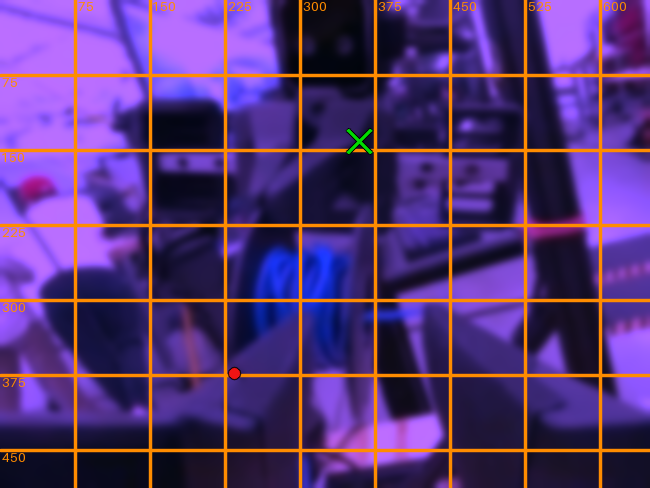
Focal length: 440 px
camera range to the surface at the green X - 7.2 inches
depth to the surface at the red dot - 2.7 inches
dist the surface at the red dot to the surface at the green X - 5.2 inches
